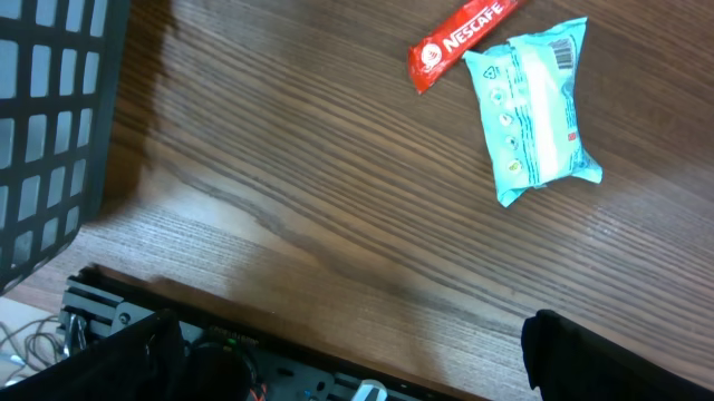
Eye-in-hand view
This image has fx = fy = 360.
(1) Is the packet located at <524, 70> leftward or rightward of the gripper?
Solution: Right.
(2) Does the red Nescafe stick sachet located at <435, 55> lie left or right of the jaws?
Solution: Right, no doubt.
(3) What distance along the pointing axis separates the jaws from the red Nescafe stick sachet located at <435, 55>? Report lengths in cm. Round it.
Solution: Still 22 cm.
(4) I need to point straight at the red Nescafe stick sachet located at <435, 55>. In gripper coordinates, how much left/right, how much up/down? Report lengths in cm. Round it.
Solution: Shift 6 cm right and 5 cm up.
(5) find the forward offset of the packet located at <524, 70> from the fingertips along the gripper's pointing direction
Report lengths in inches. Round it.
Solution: The packet located at <524, 70>: 7 in.
